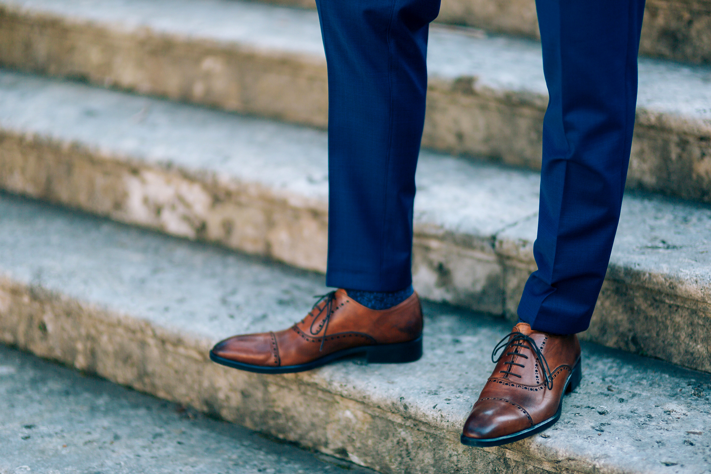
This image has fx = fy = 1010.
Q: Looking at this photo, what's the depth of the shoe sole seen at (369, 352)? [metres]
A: 1.446
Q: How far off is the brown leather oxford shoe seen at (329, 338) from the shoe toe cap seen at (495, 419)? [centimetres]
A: 28.2
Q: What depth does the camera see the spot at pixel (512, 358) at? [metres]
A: 1.322
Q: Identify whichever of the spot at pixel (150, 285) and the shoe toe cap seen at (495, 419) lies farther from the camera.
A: spot at pixel (150, 285)
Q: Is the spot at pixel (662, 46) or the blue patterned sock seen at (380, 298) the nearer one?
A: blue patterned sock seen at (380, 298)
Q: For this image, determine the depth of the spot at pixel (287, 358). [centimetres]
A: 142.1
